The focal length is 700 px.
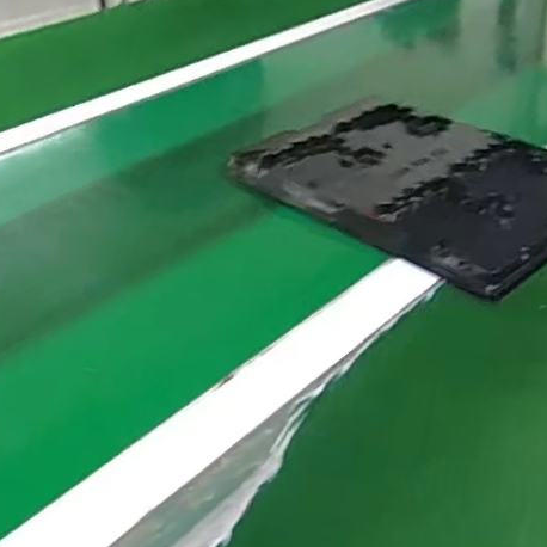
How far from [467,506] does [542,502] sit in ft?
0.12

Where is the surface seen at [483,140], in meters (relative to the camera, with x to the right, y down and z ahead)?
(0.194, -0.122, 0.652)

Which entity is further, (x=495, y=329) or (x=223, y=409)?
(x=495, y=329)

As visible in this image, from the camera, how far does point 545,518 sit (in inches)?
13.40

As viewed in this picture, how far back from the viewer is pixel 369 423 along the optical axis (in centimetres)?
39.4

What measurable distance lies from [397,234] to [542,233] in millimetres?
106

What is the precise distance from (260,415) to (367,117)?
1.340 ft

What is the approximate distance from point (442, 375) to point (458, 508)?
3.60 inches

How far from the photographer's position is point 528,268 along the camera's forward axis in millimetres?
505

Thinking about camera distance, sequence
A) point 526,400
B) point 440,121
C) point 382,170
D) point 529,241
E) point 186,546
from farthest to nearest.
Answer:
1. point 440,121
2. point 382,170
3. point 529,241
4. point 526,400
5. point 186,546

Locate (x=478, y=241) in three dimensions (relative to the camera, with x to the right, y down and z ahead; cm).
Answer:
(15.1, -2.3, 51.7)

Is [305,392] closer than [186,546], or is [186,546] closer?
[186,546]

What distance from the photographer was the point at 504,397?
1.321 ft

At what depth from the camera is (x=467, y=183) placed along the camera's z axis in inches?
23.21

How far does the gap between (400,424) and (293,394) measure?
0.216 ft

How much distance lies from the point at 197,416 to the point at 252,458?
49 millimetres

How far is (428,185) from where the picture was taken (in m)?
0.59

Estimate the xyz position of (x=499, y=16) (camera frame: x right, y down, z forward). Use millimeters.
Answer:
(476, -539, 1494)

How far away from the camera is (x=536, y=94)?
1.49 metres

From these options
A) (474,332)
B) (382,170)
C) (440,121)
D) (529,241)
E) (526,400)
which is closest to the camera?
(526,400)

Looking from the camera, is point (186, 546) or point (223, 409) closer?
point (186, 546)

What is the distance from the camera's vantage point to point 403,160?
0.63 meters

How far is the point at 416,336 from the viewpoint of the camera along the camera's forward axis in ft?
1.47
